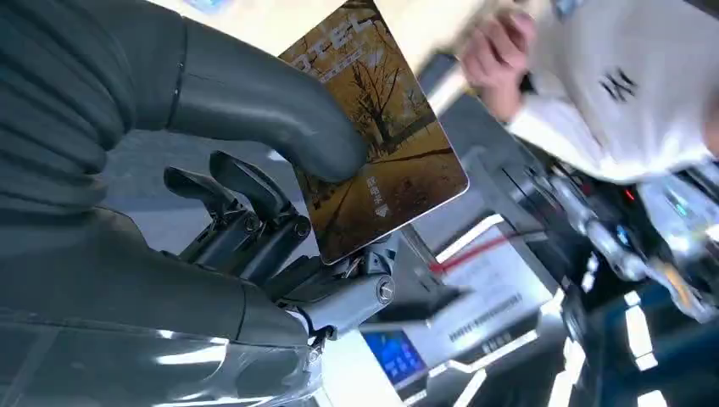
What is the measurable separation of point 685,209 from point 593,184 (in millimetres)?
391

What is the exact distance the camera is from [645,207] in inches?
63.82

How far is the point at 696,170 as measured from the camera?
166.5 cm

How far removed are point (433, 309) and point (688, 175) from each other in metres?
1.39

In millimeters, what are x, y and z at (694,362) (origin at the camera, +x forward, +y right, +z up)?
(3110, 2864, -1335)

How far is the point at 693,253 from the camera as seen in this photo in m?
1.55

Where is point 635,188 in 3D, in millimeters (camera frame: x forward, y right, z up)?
(1653, 1257, 79)

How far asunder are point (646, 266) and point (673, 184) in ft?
1.25

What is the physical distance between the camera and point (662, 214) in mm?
1584

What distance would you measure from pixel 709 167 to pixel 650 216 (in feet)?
1.20

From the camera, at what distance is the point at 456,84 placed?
22.56 inches

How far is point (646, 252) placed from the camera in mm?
1681

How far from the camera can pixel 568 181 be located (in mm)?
1897

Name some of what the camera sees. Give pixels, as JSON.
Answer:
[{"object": "brown card", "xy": [377, 136]}]

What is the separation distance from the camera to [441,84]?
1.741 feet
